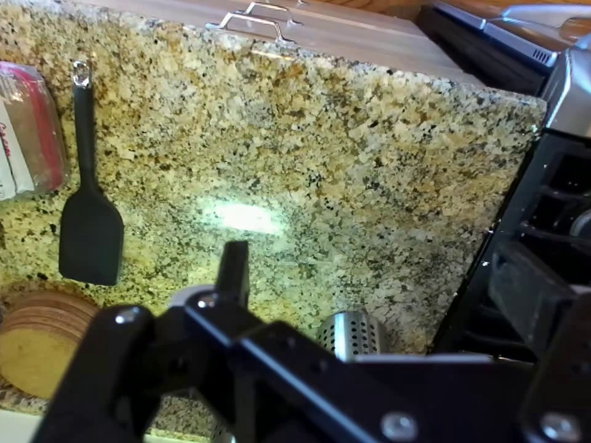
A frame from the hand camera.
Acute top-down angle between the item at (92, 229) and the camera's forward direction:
9 degrees
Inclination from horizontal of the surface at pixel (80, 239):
3 degrees
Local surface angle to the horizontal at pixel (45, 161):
55 degrees
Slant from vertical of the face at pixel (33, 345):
87 degrees
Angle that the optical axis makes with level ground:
58 degrees
